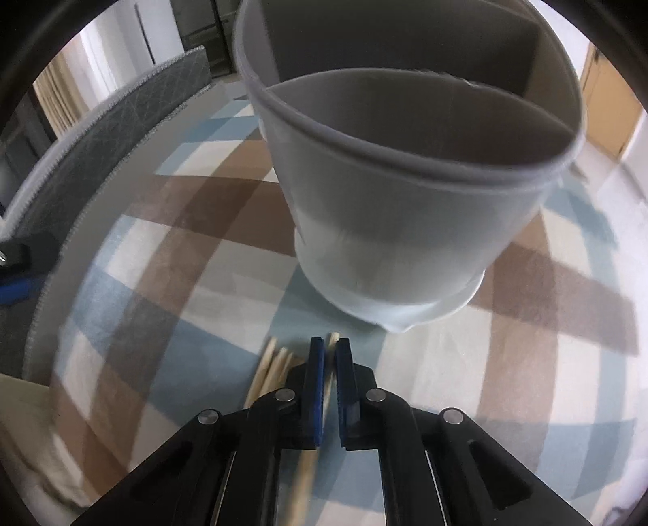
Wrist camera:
Question: how far is the point at (180,148) from the point at (139,406) in real life
Roughly is fine.
Answer: 294 millimeters

Question: Determine whether the point at (180,148) is positioned farther from the camera than the point at (427,387).
Answer: yes

Question: Please give distance of the point at (235,137) from the point at (427,387). Roughly is fine.
Answer: 298 millimeters

Question: Which has the larger distance to the camera, the point at (134,198) or the point at (146,338)?
Answer: the point at (134,198)

Question: Depth to the point at (429,441), please. Roughly is fine.
Answer: 61 millimeters

